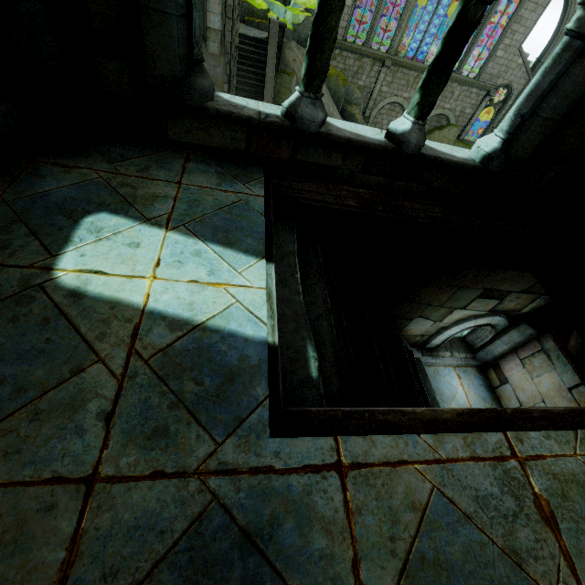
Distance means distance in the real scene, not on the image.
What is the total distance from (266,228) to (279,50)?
20.7 meters

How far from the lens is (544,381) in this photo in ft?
15.8

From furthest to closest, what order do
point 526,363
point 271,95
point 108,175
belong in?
point 271,95 > point 526,363 > point 108,175

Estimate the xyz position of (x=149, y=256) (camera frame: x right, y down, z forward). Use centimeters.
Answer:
(-83, -21, 171)

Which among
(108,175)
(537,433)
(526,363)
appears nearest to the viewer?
(537,433)

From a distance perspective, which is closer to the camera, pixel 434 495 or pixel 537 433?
pixel 434 495

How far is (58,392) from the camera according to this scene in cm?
118

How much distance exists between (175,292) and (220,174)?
126 cm

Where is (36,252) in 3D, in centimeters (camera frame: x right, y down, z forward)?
(-136, -21, 155)

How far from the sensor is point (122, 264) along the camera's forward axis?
64.0 inches

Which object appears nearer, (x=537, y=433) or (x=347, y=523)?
(x=347, y=523)

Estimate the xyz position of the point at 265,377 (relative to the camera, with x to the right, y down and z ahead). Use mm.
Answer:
(-130, 413, 1412)

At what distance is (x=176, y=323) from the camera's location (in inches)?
58.4

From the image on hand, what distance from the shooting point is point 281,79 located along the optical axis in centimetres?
1764

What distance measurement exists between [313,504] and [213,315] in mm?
960

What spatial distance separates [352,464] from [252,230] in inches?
59.6

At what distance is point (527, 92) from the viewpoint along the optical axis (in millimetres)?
2482

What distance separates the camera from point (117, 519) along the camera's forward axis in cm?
99

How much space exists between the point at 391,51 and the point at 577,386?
2942 centimetres

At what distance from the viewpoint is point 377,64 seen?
2472cm

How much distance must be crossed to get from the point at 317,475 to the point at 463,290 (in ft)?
13.3

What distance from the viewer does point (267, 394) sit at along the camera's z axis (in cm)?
137

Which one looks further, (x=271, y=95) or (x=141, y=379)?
(x=271, y=95)
